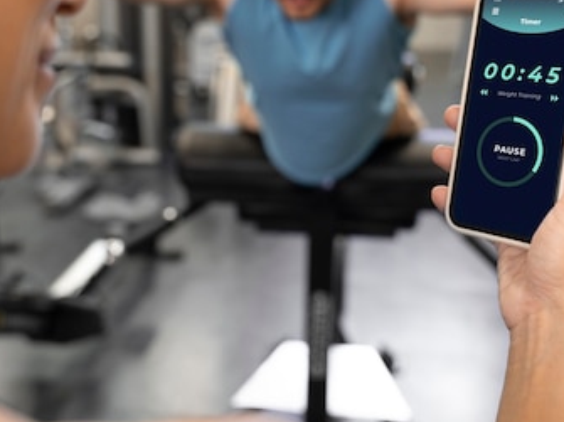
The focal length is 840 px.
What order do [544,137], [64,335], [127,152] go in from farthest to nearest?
[127,152] > [64,335] > [544,137]

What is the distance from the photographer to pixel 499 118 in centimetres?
59

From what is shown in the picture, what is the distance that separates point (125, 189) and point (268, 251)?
1.20 meters

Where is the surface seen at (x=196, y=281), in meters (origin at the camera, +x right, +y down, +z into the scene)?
(-0.32, 0.26, 3.15)

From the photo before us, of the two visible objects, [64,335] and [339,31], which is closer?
[339,31]

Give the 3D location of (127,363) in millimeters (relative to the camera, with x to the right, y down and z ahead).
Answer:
(-459, 453, 2508)

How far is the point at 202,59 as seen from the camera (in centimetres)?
579

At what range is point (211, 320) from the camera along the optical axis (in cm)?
280

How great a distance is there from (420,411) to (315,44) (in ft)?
3.44

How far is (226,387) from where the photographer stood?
7.39 feet

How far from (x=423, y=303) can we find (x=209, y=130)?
4.60ft

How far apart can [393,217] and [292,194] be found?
0.67 feet

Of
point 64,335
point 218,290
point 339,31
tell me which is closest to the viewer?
point 339,31

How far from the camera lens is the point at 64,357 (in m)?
2.56

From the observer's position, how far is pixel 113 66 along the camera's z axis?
178 inches

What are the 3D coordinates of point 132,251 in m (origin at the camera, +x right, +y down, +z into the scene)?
(-0.46, 0.12, 2.59)

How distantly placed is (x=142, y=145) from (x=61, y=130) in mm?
990

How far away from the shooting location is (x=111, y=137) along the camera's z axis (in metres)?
4.59

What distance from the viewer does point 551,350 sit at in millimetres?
552

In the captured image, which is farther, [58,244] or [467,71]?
[58,244]

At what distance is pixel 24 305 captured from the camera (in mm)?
2203

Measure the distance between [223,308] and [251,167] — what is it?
134 cm

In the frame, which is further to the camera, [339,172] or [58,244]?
[58,244]
